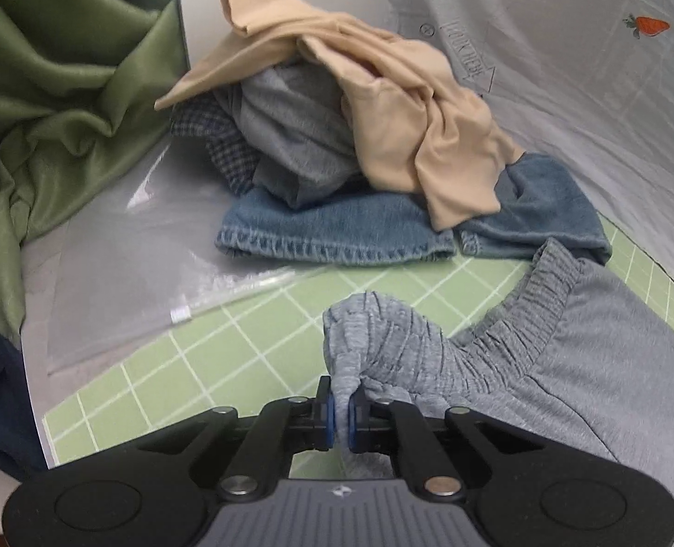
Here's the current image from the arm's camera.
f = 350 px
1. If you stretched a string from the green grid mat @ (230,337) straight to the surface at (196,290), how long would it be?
approx 5.1 cm
